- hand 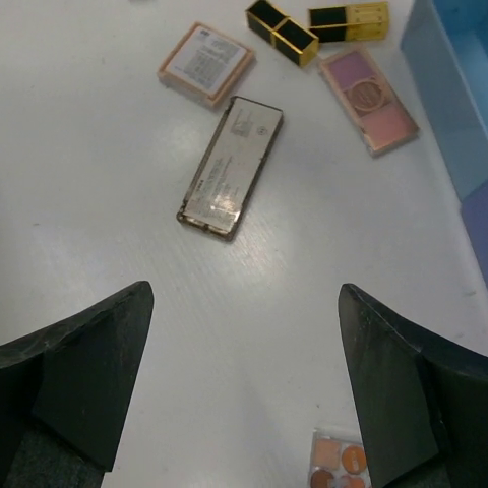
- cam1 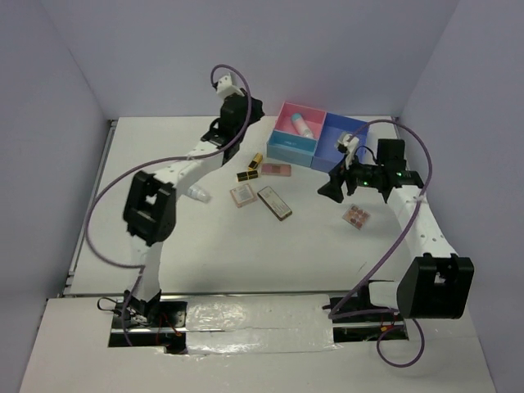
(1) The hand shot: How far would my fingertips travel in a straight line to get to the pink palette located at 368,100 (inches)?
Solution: 10.9
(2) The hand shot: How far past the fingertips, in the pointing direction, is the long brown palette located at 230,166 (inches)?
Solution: 7.7
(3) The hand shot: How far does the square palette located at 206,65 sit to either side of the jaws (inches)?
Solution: left: 1.8
